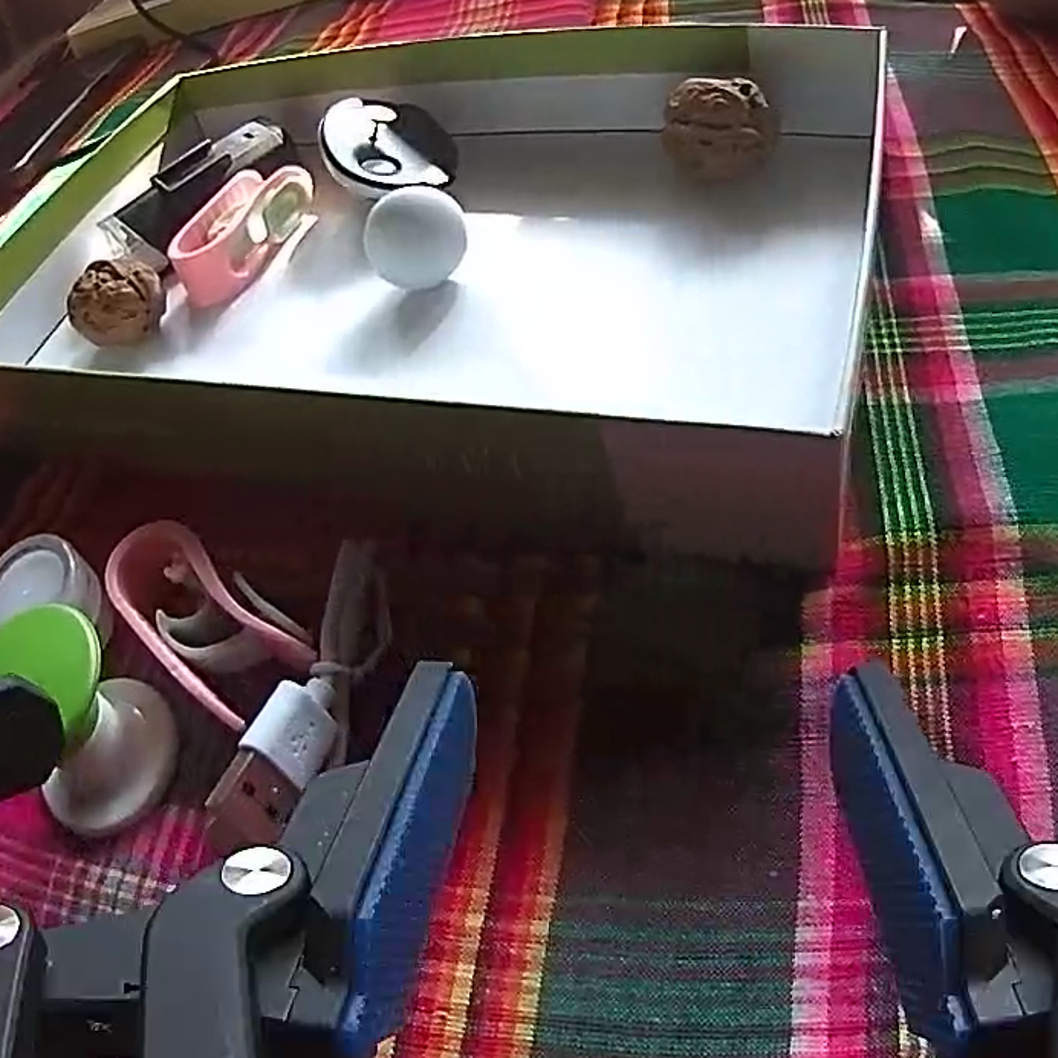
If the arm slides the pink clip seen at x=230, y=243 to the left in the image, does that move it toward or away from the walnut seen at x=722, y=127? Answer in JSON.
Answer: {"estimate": "away from"}
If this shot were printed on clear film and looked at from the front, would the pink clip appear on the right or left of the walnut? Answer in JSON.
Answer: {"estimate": "left"}
